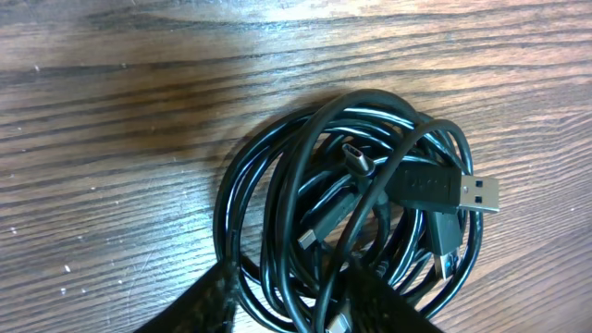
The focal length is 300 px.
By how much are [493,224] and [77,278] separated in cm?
21.6

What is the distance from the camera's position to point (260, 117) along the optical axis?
117 millimetres

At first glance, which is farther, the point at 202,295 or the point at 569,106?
the point at 569,106

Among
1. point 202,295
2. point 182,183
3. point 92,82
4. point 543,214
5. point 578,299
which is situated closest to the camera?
point 202,295

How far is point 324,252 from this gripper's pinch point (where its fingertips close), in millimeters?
38

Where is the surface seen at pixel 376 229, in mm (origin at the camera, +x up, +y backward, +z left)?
(-32, -153, -41)

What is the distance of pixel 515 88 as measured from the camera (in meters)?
0.148

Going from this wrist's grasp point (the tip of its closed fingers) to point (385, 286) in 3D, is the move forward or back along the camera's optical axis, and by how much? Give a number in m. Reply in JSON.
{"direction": "back", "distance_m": 0.022}

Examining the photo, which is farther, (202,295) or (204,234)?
(204,234)

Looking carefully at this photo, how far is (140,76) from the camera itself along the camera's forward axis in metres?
0.100

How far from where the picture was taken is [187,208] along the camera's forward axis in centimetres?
12.2

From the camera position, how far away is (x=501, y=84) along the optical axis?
0.474ft

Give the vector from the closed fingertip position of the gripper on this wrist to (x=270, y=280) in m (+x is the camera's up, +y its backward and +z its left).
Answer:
(-0.012, -0.025, 0.010)

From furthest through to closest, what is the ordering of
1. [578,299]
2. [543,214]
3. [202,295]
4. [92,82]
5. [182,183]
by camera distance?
[578,299] → [543,214] → [182,183] → [92,82] → [202,295]

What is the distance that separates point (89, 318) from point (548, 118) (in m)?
0.246

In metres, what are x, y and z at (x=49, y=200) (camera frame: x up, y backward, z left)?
(-0.012, -0.106, 0.088)

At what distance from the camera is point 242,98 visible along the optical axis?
0.369ft

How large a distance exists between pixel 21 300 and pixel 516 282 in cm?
28.1

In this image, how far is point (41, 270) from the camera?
11.4 centimetres

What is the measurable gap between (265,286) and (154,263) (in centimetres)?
4.9

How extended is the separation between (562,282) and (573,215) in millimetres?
65

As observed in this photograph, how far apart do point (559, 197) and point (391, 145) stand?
0.149 metres

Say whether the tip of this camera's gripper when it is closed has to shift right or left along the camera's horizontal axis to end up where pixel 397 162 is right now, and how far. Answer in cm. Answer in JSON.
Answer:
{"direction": "right", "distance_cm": 3.5}

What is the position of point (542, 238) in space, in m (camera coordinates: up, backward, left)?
(-0.048, -0.201, -0.166)

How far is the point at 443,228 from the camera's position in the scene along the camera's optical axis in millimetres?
124

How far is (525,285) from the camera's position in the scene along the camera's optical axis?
0.707ft

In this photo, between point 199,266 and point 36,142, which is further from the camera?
point 199,266
